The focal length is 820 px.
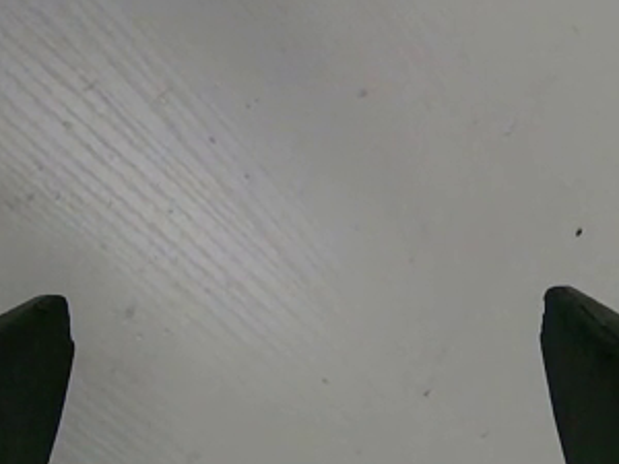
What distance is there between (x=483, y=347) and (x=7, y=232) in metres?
0.198

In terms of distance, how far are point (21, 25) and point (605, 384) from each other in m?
0.213

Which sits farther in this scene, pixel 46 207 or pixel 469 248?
pixel 469 248

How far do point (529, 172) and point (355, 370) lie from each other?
118 mm

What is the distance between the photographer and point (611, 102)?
377mm

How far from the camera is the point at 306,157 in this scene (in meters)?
0.305

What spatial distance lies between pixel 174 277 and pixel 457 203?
0.124 m

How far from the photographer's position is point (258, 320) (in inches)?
11.80

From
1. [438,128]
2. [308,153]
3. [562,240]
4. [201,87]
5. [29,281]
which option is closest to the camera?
[29,281]

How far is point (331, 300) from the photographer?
313 millimetres

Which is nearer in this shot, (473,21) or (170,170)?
(170,170)

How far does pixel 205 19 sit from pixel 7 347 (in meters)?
0.185

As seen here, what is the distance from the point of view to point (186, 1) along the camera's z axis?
0.280 meters

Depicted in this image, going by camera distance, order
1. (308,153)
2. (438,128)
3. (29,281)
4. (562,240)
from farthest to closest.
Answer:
1. (562,240)
2. (438,128)
3. (308,153)
4. (29,281)

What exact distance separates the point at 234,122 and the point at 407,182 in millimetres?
77

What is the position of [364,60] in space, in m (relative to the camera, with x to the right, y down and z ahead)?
(0.021, -0.067, 0.314)

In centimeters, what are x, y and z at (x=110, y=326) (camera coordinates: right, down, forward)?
(-6.6, 3.1, 27.5)

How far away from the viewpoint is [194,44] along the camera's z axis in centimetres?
28.3

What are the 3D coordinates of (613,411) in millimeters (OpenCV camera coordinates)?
(41, 24, 110)

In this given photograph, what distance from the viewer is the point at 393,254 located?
0.325 meters

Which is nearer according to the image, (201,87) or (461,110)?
(201,87)

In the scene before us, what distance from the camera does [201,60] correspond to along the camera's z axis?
0.932 feet

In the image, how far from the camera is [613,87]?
14.84 inches
